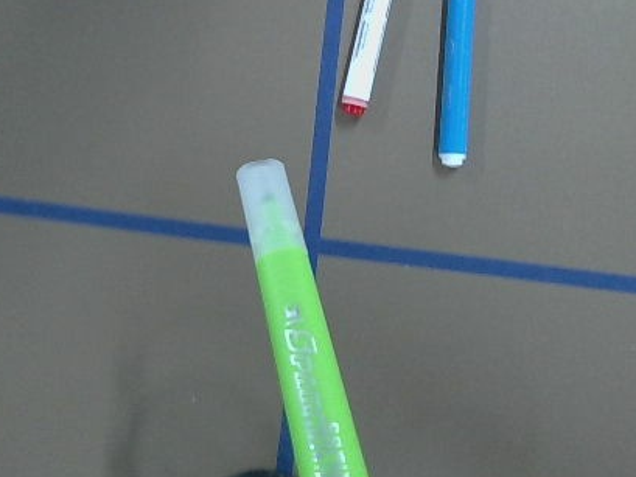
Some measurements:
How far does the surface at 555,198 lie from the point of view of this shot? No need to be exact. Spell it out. four hundred nineteen millimetres
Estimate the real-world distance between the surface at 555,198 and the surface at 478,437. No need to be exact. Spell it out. one hundred forty-five millimetres
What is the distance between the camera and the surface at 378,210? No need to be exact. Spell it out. four hundred twenty-one millimetres
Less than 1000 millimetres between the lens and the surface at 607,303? yep
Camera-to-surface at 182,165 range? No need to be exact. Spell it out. four hundred twenty-one millimetres
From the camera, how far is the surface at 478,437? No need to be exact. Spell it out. four hundred twenty-four millimetres
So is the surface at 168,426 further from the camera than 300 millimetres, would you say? yep
